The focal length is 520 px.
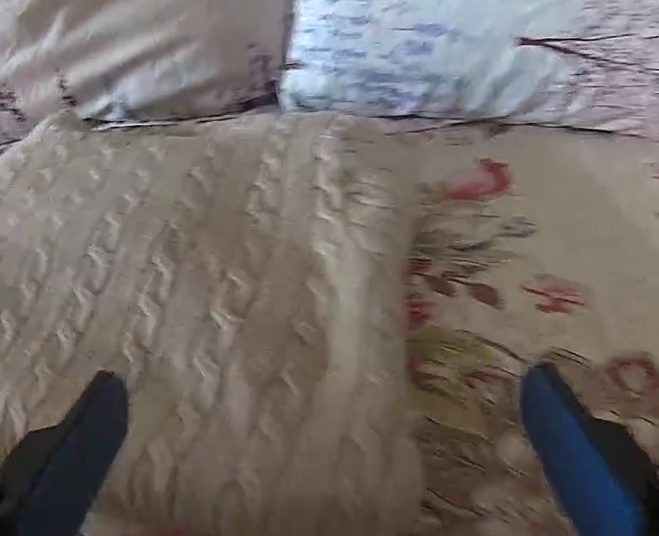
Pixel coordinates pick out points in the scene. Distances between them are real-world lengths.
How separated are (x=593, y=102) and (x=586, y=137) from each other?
36 mm

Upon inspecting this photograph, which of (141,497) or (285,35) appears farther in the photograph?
(285,35)

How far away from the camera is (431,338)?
21.1cm

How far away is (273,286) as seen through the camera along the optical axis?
7.30 inches

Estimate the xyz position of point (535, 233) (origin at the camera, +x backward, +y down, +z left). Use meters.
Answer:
(-0.254, -0.017, -0.107)

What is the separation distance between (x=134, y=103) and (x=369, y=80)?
0.176 metres

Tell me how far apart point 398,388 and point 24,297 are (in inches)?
5.89

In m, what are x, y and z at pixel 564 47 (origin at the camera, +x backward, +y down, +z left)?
(-0.265, -0.129, -0.141)

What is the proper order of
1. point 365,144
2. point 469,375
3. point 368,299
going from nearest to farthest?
point 368,299
point 469,375
point 365,144

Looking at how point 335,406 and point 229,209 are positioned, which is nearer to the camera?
point 335,406

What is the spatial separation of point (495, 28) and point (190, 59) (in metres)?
0.207

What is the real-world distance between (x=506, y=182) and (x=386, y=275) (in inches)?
5.66

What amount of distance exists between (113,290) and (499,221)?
0.191 meters

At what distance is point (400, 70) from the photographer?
30.2 centimetres

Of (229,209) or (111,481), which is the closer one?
(111,481)

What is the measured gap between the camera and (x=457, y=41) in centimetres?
28.2

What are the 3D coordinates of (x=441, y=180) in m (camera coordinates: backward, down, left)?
(-0.293, -0.050, -0.065)

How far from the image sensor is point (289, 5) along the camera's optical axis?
33.3 cm

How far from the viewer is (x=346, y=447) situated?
13.9 cm

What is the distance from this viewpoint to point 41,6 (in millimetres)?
294

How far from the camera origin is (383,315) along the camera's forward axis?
16.8cm

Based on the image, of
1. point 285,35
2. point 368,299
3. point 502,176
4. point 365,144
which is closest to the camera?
point 368,299

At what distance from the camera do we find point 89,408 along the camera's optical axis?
0.307 ft
